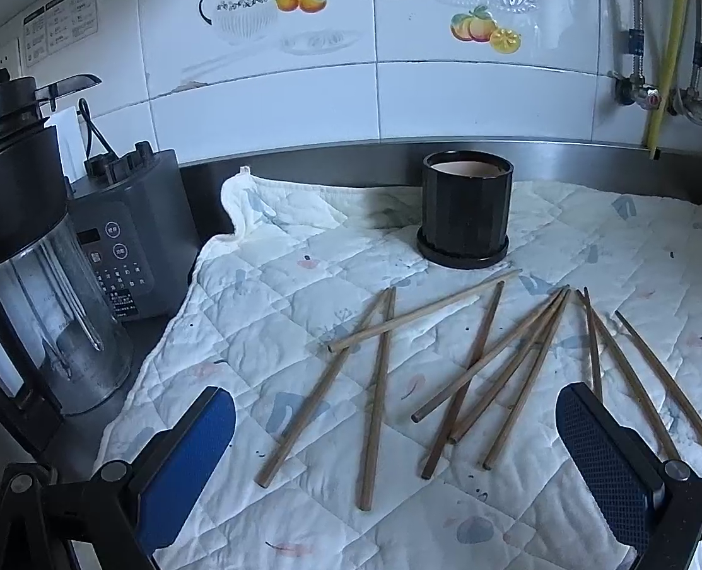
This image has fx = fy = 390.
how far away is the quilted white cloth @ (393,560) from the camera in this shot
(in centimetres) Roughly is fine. 19 cm
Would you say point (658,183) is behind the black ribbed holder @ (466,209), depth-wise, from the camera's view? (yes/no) yes
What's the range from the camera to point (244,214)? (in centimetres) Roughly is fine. 51 cm
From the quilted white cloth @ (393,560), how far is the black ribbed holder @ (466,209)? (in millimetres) 336 mm
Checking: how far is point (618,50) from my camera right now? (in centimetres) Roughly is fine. 40 cm
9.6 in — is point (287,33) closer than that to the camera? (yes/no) no
